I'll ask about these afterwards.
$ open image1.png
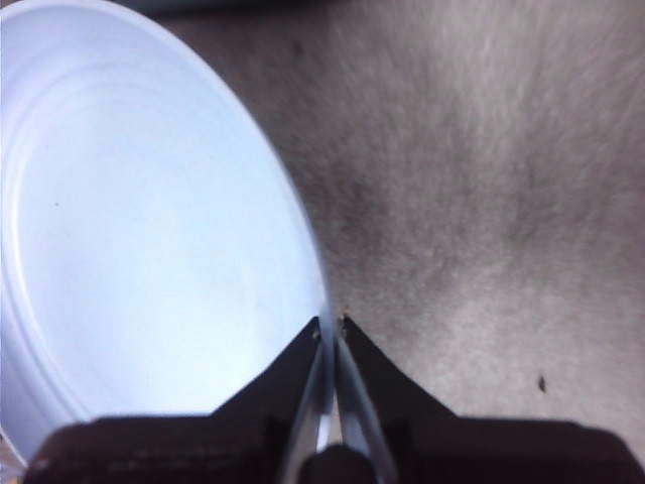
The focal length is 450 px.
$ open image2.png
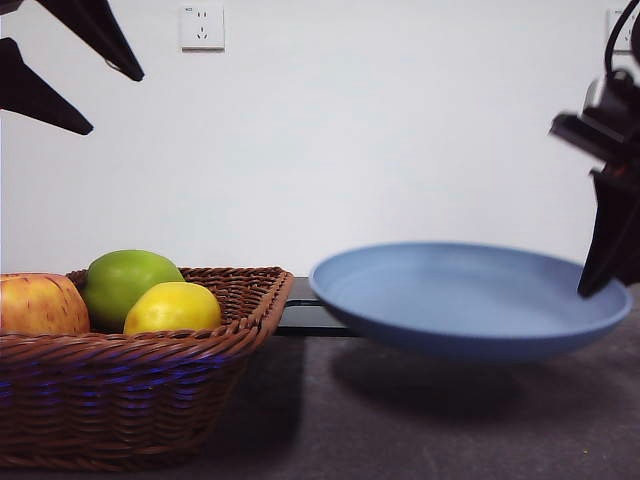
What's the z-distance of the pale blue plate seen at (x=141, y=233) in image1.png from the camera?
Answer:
The pale blue plate seen at (x=141, y=233) in image1.png lies at roughly 17.7cm from the camera.
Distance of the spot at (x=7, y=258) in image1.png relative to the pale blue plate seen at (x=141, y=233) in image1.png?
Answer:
The distance of the pale blue plate seen at (x=141, y=233) in image1.png from the spot at (x=7, y=258) in image1.png is about 7.9cm.
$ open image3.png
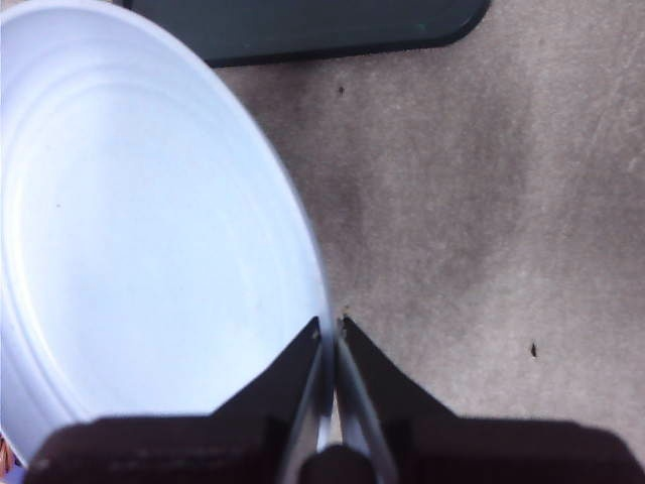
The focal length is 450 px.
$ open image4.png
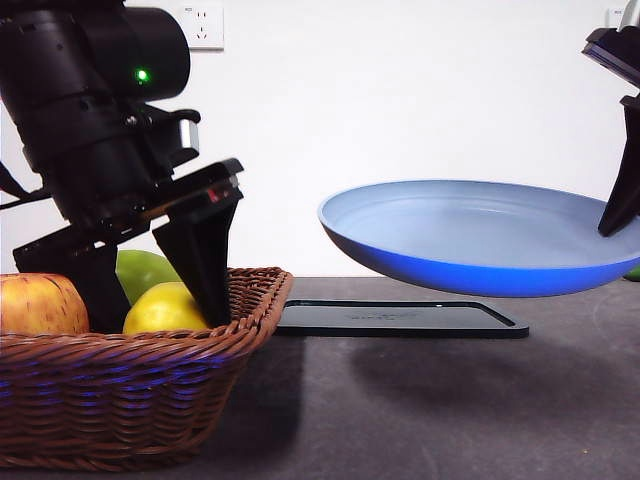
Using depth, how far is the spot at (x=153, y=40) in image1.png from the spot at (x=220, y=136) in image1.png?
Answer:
distance from the spot at (x=153, y=40) in image1.png to the spot at (x=220, y=136) in image1.png is roughly 3.6cm
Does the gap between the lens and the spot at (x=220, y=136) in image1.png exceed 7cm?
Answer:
Yep.
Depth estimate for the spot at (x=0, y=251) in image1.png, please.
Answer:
The picture puts the spot at (x=0, y=251) in image1.png at a depth of 20.5cm.
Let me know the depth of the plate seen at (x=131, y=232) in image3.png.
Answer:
Relative to the camera, the plate seen at (x=131, y=232) in image3.png sits at a depth of 18.3cm.
